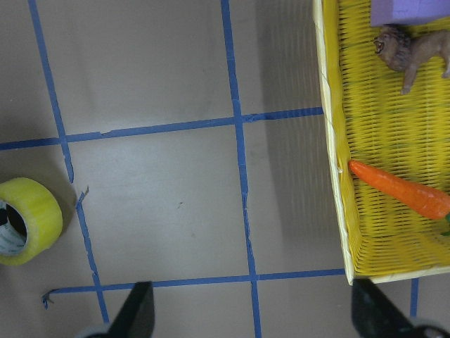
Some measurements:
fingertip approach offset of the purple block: 19.0 cm.
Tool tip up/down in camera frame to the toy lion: Up.
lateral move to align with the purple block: Right by 16.3 cm.
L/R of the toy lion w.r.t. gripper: Right.
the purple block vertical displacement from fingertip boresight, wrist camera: Up by 19.8 cm.
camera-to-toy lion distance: 36.1 cm.
